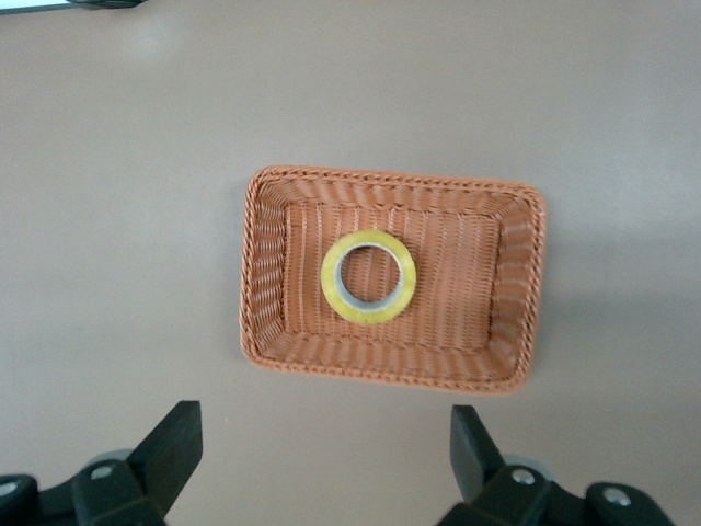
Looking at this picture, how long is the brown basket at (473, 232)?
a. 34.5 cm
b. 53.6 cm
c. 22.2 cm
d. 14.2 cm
a. 34.5 cm
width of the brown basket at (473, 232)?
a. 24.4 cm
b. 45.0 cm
a. 24.4 cm
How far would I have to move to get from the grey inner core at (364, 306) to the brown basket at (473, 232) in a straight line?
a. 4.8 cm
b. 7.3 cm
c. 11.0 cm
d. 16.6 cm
d. 16.6 cm
